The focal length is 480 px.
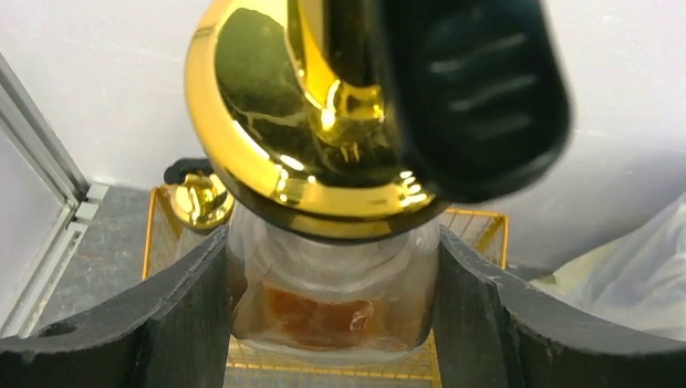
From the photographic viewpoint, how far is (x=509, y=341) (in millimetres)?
76

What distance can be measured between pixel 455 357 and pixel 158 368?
0.064 m

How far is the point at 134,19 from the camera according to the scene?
383 millimetres

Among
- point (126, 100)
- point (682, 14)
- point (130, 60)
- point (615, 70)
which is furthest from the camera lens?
point (126, 100)

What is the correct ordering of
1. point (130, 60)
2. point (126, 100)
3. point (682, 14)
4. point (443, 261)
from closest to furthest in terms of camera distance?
point (443, 261) < point (682, 14) < point (130, 60) < point (126, 100)

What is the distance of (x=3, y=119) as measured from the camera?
48.8 cm

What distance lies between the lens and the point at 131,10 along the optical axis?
1.233 ft

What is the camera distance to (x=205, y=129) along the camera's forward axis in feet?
0.303

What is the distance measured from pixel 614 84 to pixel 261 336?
34.0 cm

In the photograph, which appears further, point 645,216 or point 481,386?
point 645,216

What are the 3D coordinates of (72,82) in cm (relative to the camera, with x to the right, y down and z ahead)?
(-26.8, -11.1, 46.4)

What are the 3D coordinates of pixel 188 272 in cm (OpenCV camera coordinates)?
(-3.3, 1.7, 10.2)

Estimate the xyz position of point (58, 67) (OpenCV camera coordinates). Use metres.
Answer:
(-0.275, -0.122, 0.450)

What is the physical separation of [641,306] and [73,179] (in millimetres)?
620

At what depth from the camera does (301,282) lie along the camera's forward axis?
0.120 meters

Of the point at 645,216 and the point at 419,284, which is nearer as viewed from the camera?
the point at 419,284

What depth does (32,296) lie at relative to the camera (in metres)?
0.544

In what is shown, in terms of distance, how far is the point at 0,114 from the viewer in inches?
18.93

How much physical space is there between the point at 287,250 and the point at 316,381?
1.401ft

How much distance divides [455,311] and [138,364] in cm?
6.7

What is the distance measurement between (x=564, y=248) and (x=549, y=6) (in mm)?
335

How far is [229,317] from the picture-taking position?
0.126 meters
